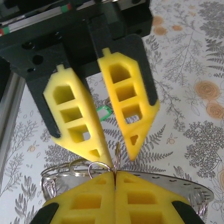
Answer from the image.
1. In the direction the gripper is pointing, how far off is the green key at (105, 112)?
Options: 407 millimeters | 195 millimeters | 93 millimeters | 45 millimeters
195 millimeters
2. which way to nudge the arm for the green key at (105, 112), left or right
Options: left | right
left
